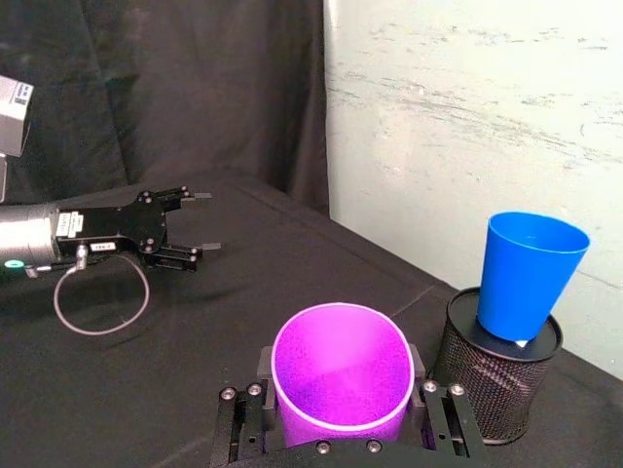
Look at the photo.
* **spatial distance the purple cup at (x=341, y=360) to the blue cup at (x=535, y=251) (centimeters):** 15.1
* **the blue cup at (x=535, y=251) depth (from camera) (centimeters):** 23.8
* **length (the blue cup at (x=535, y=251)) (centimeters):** 9.3
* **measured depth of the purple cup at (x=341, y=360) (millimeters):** 170
